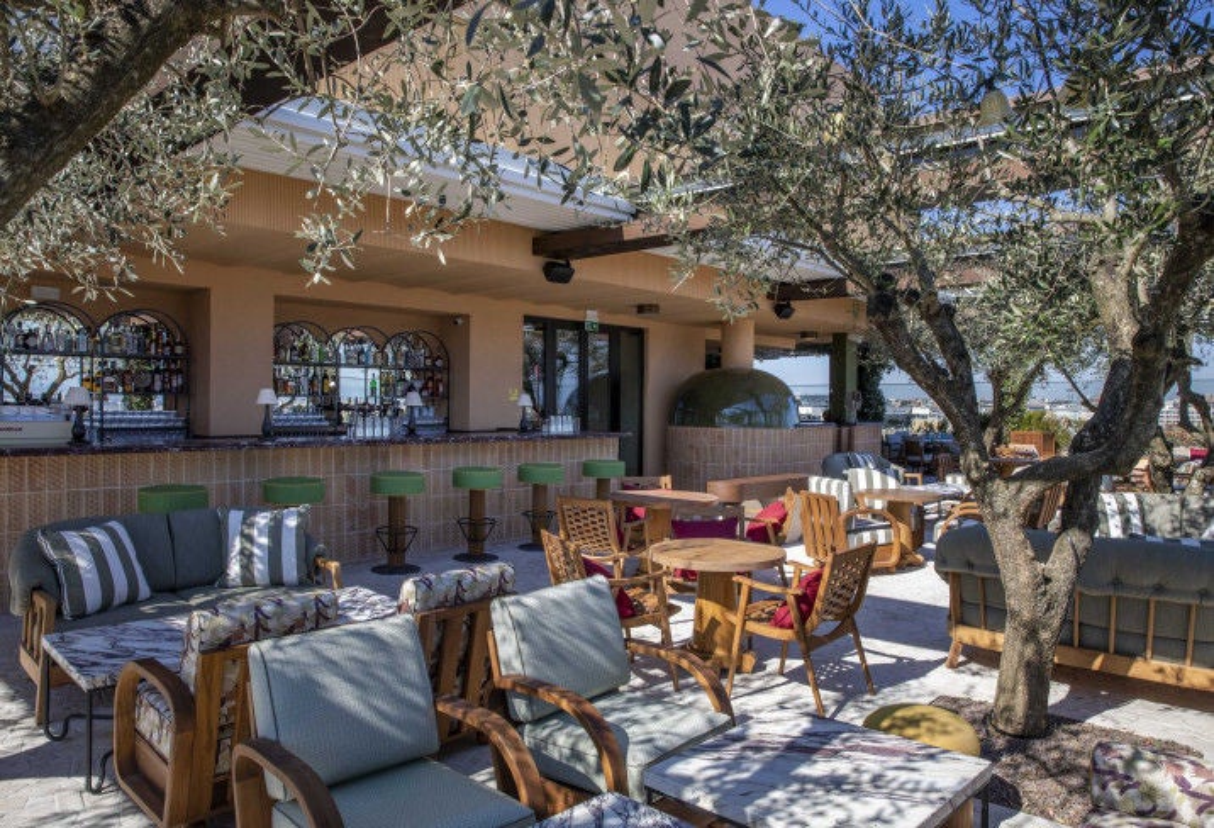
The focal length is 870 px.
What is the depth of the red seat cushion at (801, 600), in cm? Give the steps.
Edge pixels: (822, 569), (774, 626)
Physical size ≈ 43.2 cm
Size in pixels = √((822 - 774)² + (626 - 569)²) = 75 px
Depth = focal length × physical size / size in pixels = 870 × 43.2 / 75 = 501.1 cm
